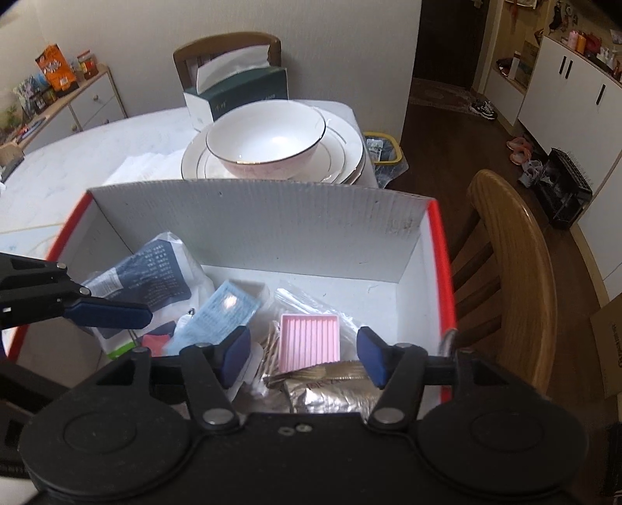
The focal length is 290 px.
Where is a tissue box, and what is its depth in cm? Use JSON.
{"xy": [249, 93], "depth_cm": 37.0}
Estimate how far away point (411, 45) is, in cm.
79.8
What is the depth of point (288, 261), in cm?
24.8
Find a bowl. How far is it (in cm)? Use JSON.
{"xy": [268, 136], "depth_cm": 28.3}
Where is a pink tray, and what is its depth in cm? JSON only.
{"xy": [311, 340], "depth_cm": 20.8}
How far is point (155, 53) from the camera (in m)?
0.82
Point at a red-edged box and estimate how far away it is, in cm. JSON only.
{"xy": [257, 229], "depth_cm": 21.8}
